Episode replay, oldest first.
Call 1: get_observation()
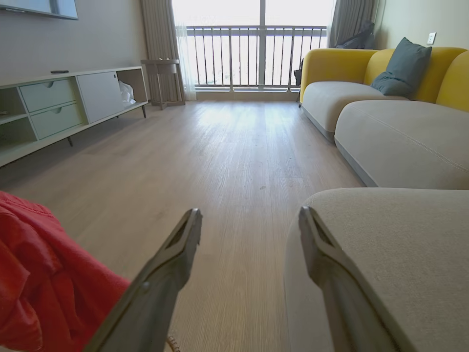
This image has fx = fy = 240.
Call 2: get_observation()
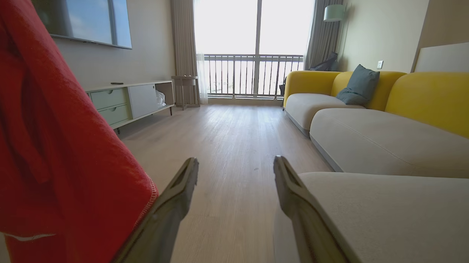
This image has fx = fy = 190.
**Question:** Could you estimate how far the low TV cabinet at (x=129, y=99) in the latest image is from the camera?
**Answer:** 1.74 metres

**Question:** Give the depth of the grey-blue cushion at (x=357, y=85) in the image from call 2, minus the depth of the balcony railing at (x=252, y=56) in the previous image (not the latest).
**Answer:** -1.73 metres

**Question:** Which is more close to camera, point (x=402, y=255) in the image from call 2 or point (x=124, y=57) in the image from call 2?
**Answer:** point (x=402, y=255) in the image from call 2

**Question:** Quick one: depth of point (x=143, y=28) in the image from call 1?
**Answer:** 3.09 metres

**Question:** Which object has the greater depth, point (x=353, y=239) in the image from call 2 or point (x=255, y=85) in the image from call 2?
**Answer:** point (x=255, y=85) in the image from call 2

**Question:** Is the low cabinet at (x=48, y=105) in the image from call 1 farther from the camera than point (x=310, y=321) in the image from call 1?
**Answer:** yes

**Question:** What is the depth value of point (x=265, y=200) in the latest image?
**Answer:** 0.95 metres

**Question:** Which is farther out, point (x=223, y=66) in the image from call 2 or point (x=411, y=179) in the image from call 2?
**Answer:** point (x=223, y=66) in the image from call 2

